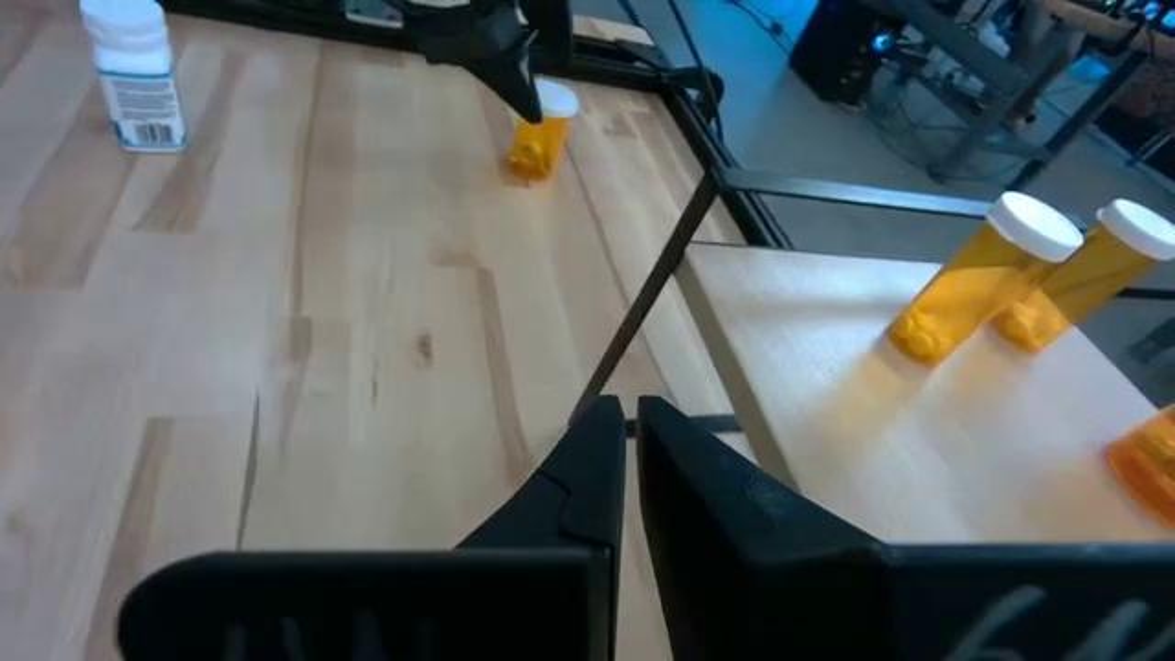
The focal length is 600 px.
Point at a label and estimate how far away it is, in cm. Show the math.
Location: (140, 94)
Edge pixels: (136, 74), (152, 149)
Apparent size = sqrt((152 - 136)**2 + (149 - 74)**2) = 77 px
Real size ~ 4.8 cm
Distance = focal length * real size / apparent size = 600 * 4.8 / 77 = 37.4 cm
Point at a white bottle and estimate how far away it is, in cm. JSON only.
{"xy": [149, 136], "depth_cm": 37.7}
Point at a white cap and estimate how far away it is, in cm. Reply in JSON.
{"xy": [1030, 223], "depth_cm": 17.9}
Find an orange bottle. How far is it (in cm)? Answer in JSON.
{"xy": [1141, 456], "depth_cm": 20.4}
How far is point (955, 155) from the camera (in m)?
2.959
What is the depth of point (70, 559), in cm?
22.8
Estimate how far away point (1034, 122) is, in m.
3.357
